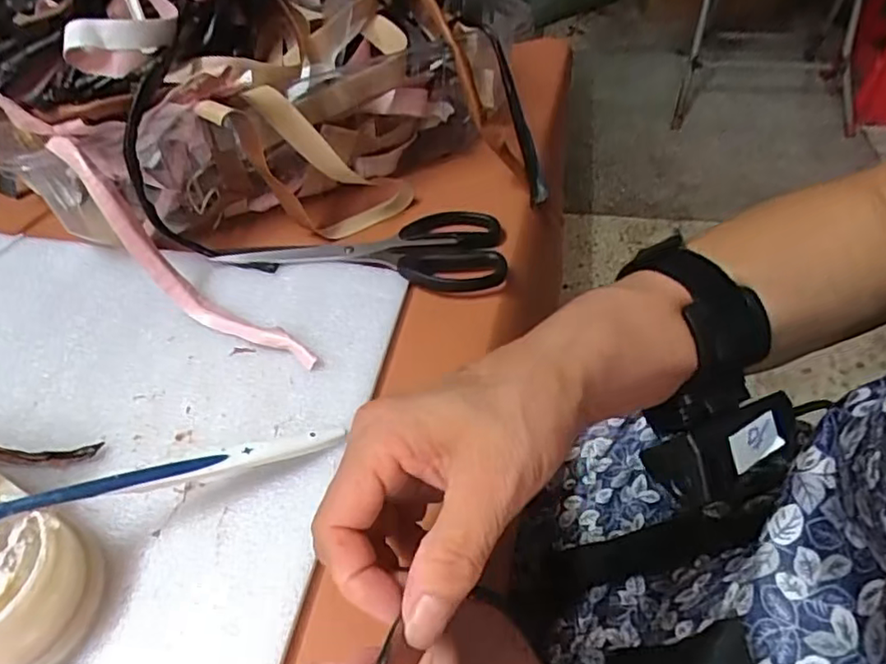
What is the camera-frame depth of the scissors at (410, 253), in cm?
42.2
